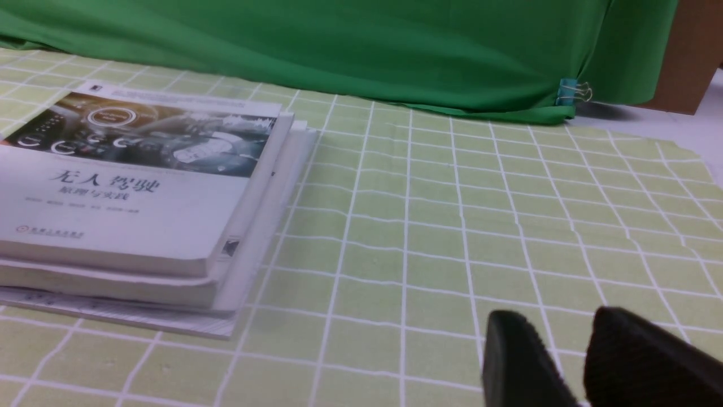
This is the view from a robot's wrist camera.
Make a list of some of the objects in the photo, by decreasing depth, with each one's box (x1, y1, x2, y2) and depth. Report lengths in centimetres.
1. brown cardboard box: [641, 0, 723, 115], 63.3 cm
2. blue binder clip: [555, 78, 593, 106], 60.8 cm
3. green cloth: [0, 0, 677, 124], 59.9 cm
4. book: [0, 82, 293, 279], 37.9 cm
5. book: [0, 86, 316, 313], 36.7 cm

